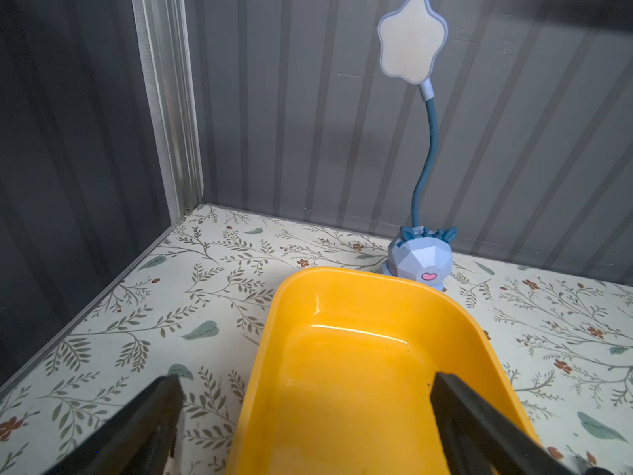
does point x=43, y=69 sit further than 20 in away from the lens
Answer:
no
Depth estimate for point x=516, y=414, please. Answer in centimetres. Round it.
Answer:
16 cm
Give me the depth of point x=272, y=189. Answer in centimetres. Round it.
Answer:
45 cm
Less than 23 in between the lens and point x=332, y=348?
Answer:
yes
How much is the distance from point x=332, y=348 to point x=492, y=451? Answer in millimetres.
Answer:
193 mm
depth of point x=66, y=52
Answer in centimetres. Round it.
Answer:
23 cm
